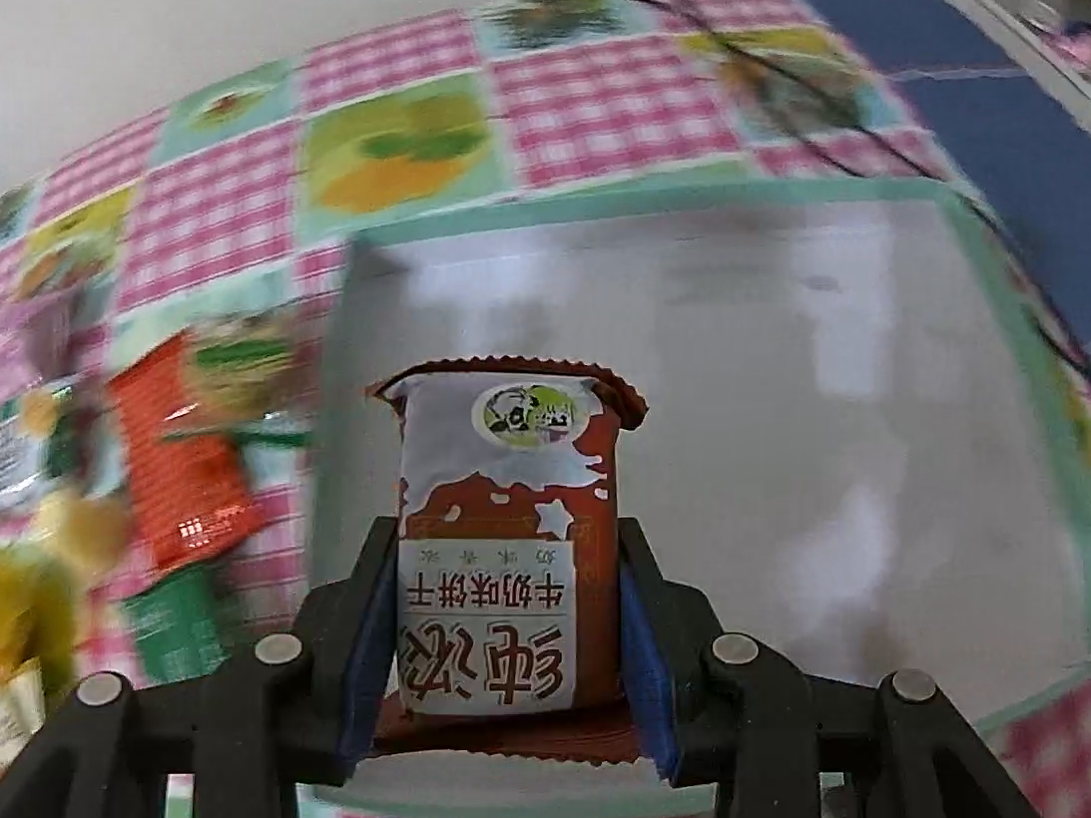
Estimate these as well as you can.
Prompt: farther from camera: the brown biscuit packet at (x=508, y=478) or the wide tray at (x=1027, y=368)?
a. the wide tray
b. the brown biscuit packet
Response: a

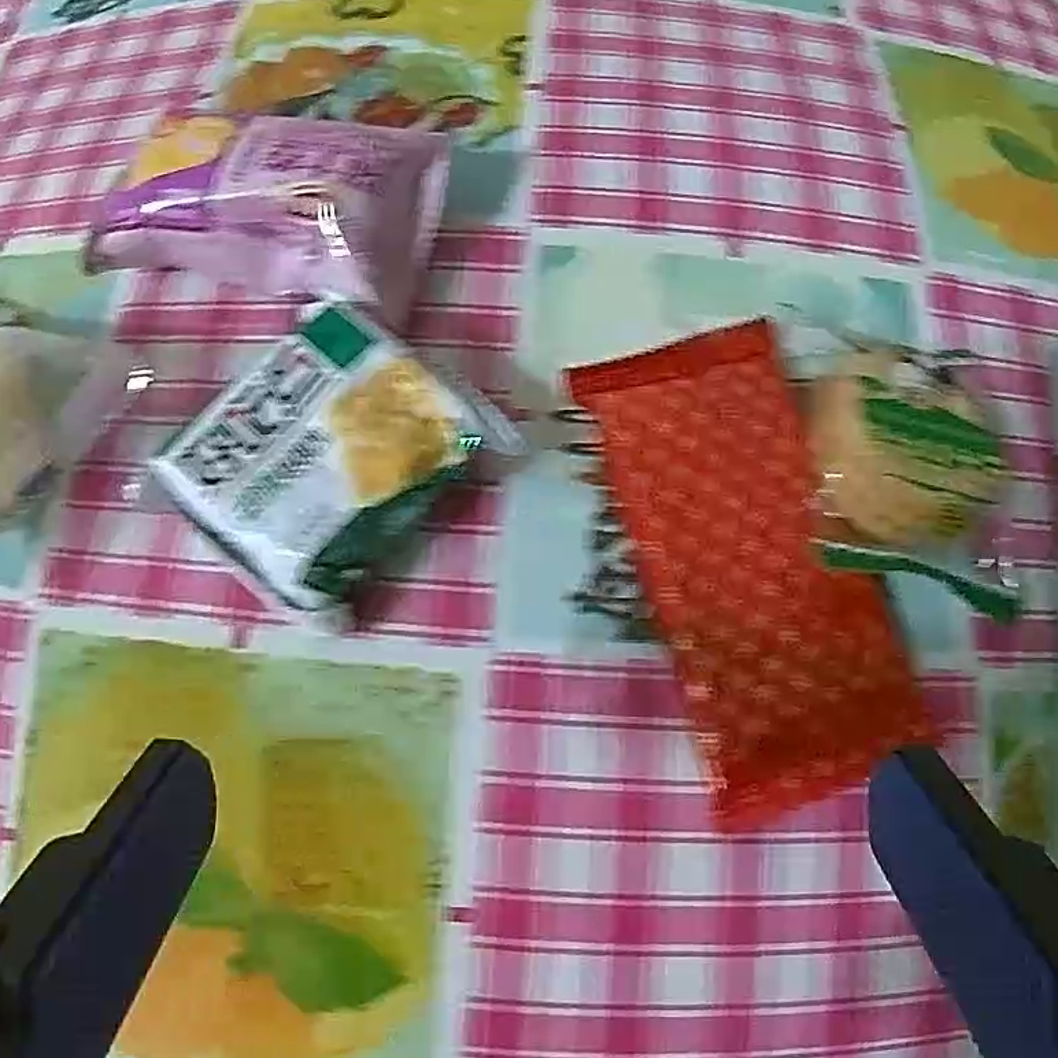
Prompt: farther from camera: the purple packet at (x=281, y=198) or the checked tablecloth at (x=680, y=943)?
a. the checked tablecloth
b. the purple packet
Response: b

